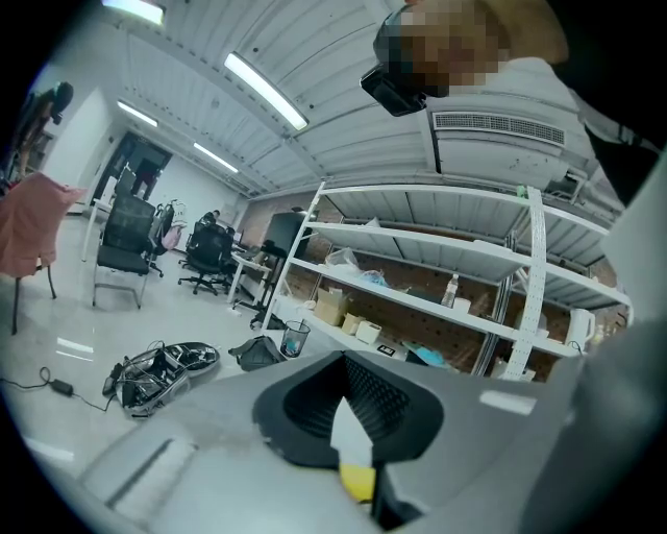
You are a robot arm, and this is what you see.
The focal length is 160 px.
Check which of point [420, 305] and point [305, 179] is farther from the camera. point [305, 179]
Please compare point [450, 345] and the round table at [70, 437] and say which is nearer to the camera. can't see any round table
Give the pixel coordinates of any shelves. [416, 302]
